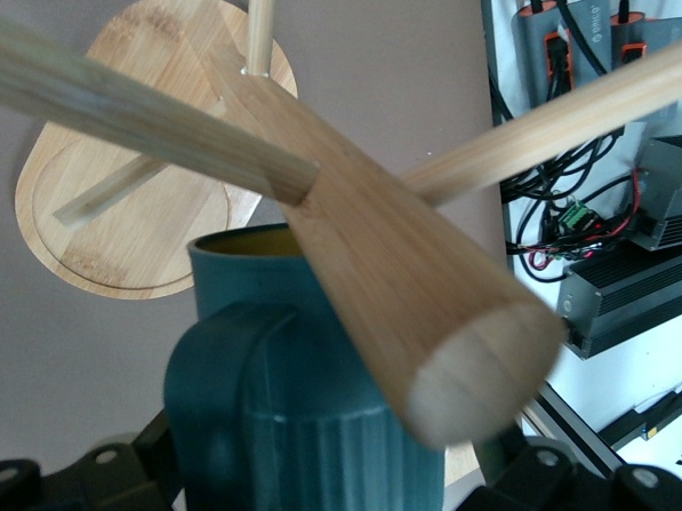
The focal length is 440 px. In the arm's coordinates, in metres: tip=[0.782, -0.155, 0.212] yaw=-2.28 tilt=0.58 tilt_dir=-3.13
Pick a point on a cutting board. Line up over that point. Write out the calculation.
Cutting board: pixel (126, 254)
Where the gripper would land: (243, 203)
Gap right in the picture ≈ -0.086 m
Gap up in the picture ≈ -0.023 m
Picture right, in the arm's axes = (cos(yaw), sin(yaw)) = (cos(-2.28), sin(-2.28)) = (-0.651, -0.759)
Picture up, in the arm's axes = (-sin(yaw), cos(yaw)) = (0.759, -0.651)
Move = gap right × picture right + gap up × picture up = -0.086 × (-0.651, -0.759) + (-0.023) × (0.759, -0.651) = (0.039, 0.080) m
New position = tip + move = (0.782, -0.155) + (0.039, 0.080) = (0.821, -0.075) m
Length of the move = √(0.039² + 0.080²) = 0.089 m
Lined up already (within 0.02 m)? 0.089 ≥ 0.02, so no
